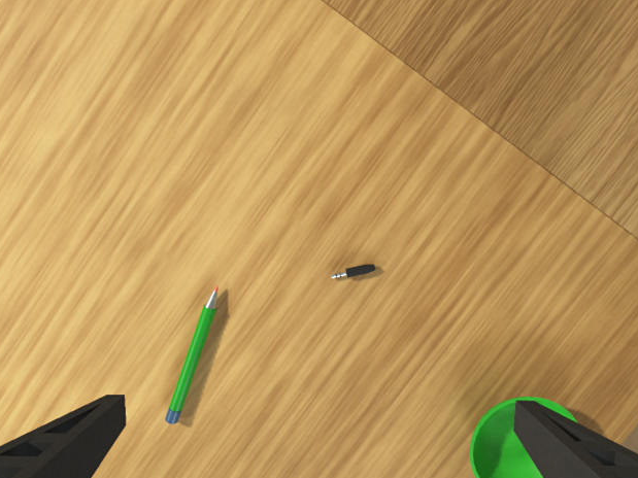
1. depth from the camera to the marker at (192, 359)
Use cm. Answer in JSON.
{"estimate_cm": 37.7}
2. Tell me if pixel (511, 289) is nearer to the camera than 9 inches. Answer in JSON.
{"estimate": false}
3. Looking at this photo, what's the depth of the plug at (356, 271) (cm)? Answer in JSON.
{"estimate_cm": 37.3}
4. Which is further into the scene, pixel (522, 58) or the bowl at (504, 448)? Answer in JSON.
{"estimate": "pixel (522, 58)"}
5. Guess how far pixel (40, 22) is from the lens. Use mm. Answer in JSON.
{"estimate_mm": 358}
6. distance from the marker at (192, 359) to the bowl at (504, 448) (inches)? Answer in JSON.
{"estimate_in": 11.7}
